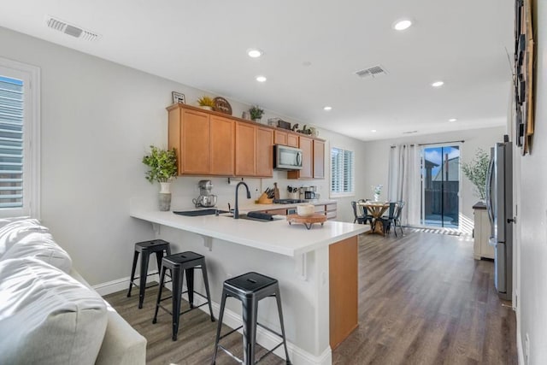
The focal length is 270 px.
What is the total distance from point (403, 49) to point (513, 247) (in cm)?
239

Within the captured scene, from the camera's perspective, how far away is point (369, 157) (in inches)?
341

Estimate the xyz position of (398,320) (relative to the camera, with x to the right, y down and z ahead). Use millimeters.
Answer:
(1166, 1289, 2516)

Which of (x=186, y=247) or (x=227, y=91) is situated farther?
(x=227, y=91)

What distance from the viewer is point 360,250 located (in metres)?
5.13

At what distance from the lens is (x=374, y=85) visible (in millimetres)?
3816

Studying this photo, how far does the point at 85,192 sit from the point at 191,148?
1.27 metres

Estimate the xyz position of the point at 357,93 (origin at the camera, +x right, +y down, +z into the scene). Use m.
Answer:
(1.30, -1.38, 4.18)

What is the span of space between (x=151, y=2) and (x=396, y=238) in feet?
20.3

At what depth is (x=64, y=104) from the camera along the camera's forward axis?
279cm

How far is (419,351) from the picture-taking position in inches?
81.1

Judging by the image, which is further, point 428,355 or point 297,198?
point 297,198

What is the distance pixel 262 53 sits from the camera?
114 inches

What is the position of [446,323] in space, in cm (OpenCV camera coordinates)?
(158, 128, 246)

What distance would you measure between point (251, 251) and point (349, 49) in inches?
89.3

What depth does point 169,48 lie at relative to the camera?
9.21 ft

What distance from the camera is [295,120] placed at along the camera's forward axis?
19.1ft

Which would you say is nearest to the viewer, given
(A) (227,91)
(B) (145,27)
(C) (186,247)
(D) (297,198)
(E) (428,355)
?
(E) (428,355)

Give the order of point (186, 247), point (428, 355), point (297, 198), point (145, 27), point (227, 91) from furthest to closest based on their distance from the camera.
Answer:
1. point (297, 198)
2. point (227, 91)
3. point (186, 247)
4. point (145, 27)
5. point (428, 355)

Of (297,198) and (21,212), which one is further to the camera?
(297,198)

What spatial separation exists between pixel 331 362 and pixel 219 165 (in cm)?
273

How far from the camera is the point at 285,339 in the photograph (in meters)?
1.82

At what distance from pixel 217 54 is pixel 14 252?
96.6 inches
